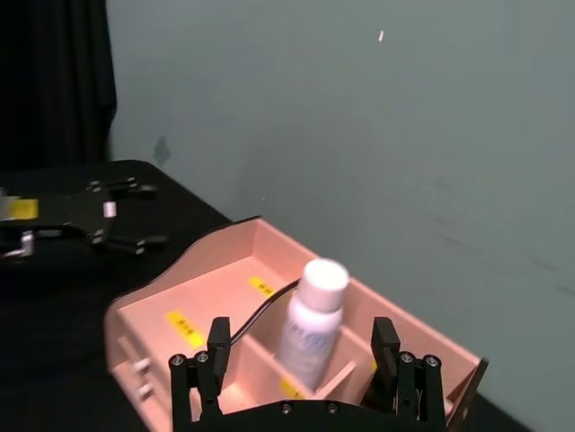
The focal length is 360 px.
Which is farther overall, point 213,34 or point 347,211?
point 213,34

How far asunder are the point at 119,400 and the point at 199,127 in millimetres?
516

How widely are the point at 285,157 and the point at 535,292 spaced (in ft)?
1.244

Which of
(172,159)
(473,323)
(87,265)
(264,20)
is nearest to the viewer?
(473,323)

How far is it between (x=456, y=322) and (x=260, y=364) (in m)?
0.283

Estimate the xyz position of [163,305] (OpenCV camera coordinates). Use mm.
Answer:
(-119, 88, 347)

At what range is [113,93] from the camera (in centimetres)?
90.9

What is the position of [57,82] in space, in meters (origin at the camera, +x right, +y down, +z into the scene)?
(-0.544, -0.320, 0.838)

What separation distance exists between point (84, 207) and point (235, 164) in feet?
1.081

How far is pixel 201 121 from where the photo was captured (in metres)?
0.705

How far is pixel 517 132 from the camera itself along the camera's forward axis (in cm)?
35.8

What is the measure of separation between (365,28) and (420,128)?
0.145 metres

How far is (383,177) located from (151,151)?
0.613 m

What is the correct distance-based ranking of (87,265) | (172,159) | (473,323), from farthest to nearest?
(172,159) > (87,265) > (473,323)

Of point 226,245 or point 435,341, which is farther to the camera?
point 226,245

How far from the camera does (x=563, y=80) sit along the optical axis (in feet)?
1.067

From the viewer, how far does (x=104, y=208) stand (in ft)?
1.242

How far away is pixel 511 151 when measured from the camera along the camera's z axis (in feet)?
1.196

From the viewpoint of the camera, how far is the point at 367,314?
348mm

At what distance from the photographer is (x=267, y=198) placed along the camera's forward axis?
24.71 inches

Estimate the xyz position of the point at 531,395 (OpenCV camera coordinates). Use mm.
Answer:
(285, 207, 406)

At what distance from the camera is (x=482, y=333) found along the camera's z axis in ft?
1.403
